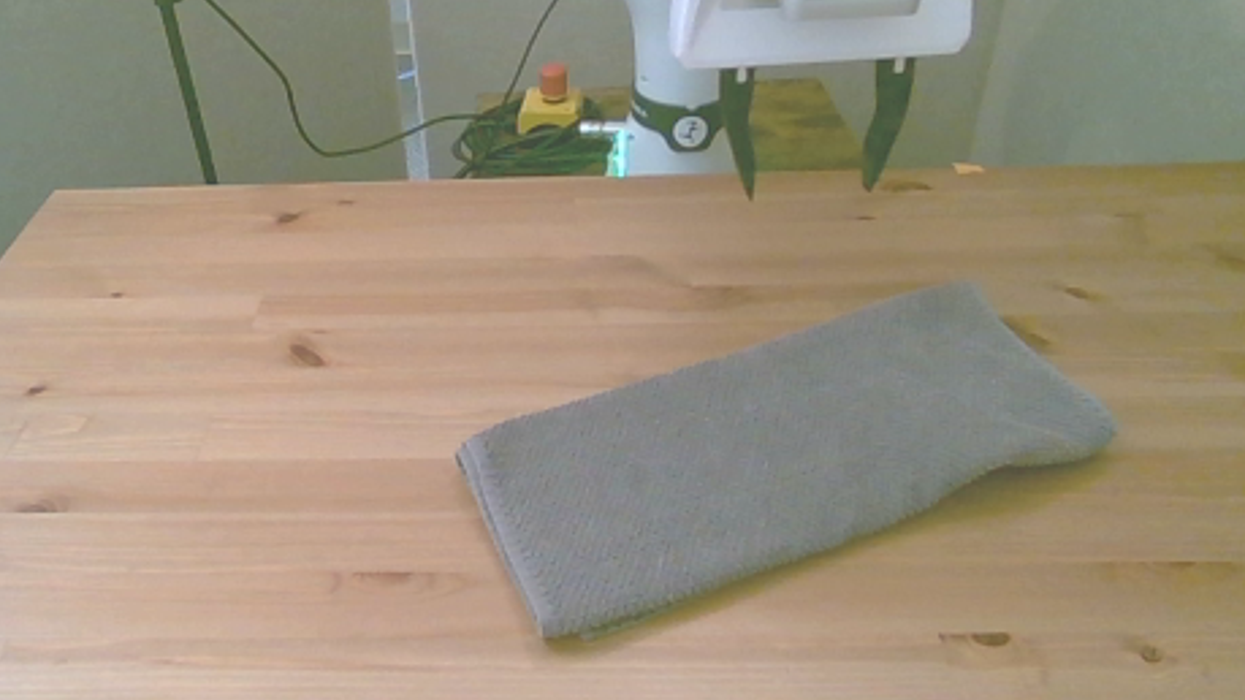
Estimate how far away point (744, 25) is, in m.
0.69
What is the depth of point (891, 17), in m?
0.69
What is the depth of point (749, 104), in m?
0.72
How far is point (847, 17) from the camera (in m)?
0.69
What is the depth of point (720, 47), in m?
0.69
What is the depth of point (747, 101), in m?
0.72
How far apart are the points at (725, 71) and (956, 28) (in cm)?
15.2
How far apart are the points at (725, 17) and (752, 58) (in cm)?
3.4
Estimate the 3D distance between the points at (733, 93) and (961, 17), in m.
0.15
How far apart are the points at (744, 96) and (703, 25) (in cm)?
6.1
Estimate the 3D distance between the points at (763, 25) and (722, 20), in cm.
2.7
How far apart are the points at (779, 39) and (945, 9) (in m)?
0.11
